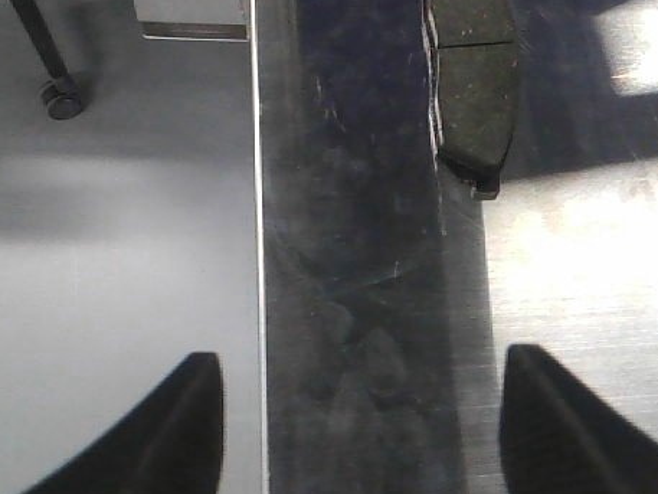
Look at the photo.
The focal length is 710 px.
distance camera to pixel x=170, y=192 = 118.6 centimetres
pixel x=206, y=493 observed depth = 11.2 centimetres
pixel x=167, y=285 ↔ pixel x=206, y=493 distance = 105.4 centimetres
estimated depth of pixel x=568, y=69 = 29.0 centimetres
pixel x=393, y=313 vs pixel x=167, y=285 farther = Pixel x=167, y=285
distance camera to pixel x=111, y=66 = 125.6 centimetres
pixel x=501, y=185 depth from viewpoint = 27.4 centimetres
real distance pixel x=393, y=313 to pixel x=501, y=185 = 6.7 centimetres
